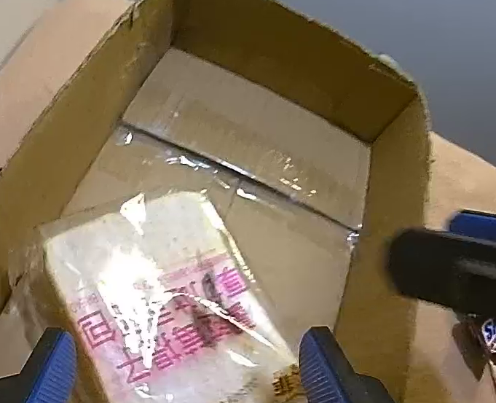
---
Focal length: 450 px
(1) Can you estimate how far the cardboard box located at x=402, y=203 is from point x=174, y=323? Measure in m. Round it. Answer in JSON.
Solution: {"result_m": 0.14}
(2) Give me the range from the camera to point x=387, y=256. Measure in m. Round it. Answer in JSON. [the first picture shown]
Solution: {"result_m": 0.11}
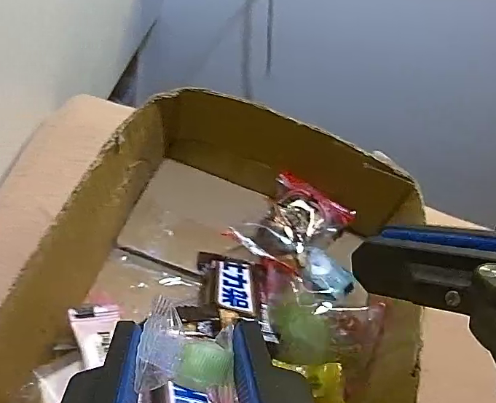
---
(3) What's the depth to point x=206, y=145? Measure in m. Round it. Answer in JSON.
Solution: {"result_m": 0.28}
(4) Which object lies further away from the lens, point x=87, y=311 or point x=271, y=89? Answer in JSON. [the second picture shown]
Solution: {"result": "point x=271, y=89"}
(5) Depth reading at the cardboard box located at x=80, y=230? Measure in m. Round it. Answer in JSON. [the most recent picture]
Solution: {"result_m": 0.20}
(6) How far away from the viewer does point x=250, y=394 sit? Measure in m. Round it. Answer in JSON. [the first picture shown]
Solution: {"result_m": 0.15}
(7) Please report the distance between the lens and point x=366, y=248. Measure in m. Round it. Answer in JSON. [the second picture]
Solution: {"result_m": 0.14}
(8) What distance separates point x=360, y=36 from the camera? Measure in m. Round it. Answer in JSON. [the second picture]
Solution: {"result_m": 0.63}
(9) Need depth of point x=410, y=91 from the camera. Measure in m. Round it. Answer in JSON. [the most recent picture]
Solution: {"result_m": 0.68}
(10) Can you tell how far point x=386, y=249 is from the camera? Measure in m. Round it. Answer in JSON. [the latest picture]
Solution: {"result_m": 0.13}
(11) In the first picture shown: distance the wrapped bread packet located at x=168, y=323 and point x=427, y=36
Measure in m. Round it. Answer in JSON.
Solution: {"result_m": 0.68}
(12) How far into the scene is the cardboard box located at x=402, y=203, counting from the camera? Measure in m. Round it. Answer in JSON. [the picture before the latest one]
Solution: {"result_m": 0.23}
